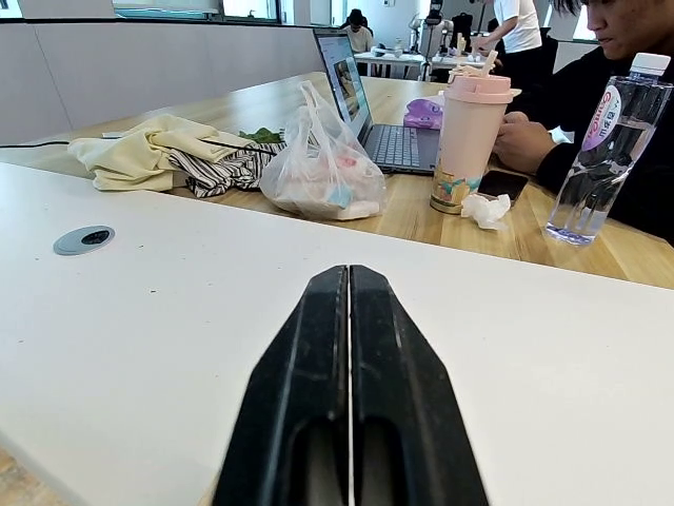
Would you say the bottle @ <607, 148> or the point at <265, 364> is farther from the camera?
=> the bottle @ <607, 148>
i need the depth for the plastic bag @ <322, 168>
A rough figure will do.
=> 0.46 m
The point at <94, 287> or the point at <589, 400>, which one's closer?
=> the point at <589, 400>
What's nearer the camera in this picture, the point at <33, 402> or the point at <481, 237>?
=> the point at <33, 402>
